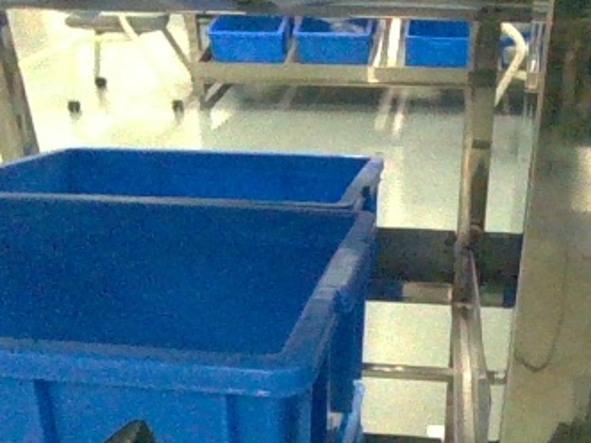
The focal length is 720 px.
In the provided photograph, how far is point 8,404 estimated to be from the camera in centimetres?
40.2

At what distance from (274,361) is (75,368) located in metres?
0.099

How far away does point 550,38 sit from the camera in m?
0.187

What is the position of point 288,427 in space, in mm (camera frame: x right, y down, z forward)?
(-4, 111, 382)

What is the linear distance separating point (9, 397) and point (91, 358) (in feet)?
0.215

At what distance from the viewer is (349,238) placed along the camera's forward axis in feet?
1.910

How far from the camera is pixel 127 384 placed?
36.7 cm

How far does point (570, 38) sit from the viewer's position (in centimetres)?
17.8

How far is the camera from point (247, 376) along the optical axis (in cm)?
34.9

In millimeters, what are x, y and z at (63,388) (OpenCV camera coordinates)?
(-120, 88, 391)

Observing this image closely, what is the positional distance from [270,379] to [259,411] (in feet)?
0.097

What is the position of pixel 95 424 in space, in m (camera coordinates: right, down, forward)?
(-0.106, 0.109, 0.395)

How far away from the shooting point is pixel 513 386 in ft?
0.817

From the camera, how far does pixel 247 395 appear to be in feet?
1.196

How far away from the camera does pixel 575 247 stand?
20.5cm
